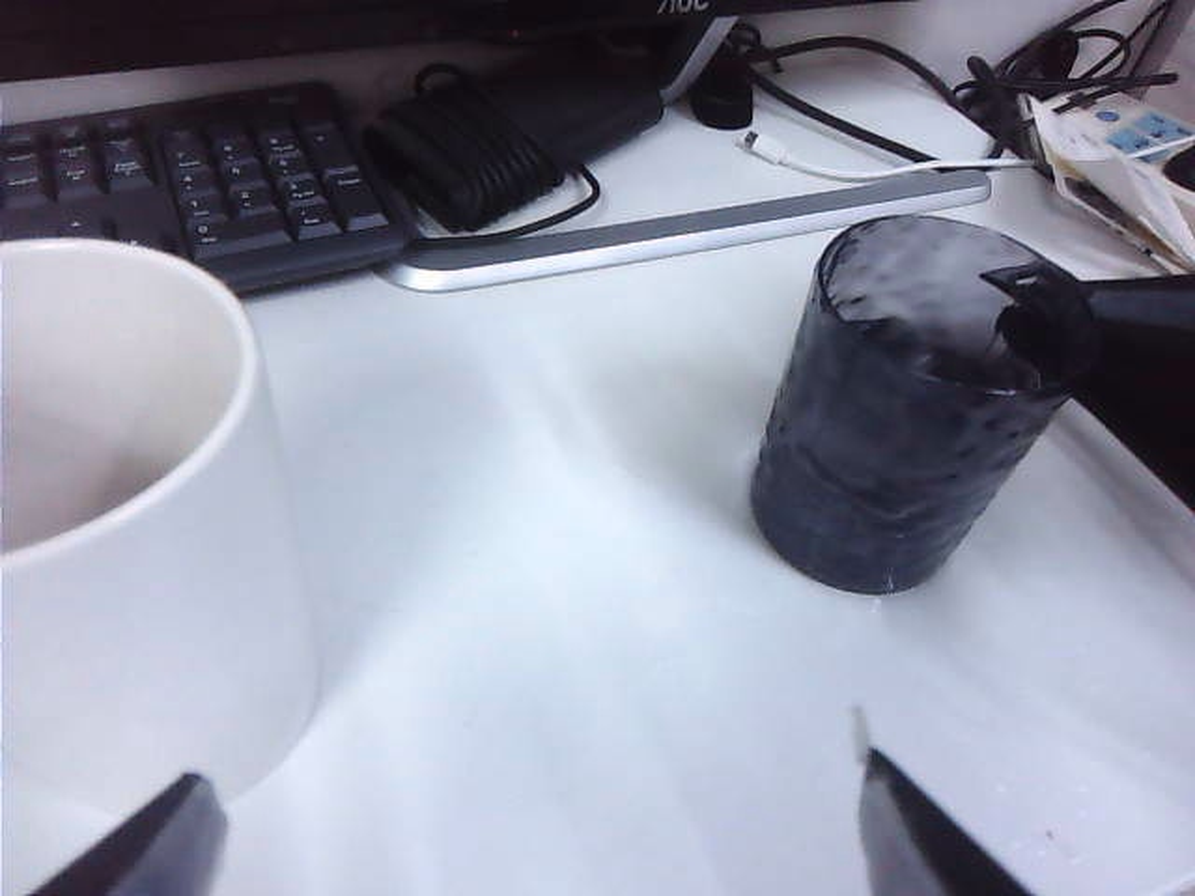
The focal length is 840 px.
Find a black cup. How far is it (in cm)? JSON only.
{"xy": [943, 340], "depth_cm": 26.6}
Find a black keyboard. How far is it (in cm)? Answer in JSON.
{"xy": [251, 185], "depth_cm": 35.2}
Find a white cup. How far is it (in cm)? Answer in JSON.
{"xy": [159, 639], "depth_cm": 15.8}
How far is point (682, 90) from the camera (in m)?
0.48
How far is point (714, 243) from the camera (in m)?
0.41
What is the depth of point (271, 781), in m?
0.23
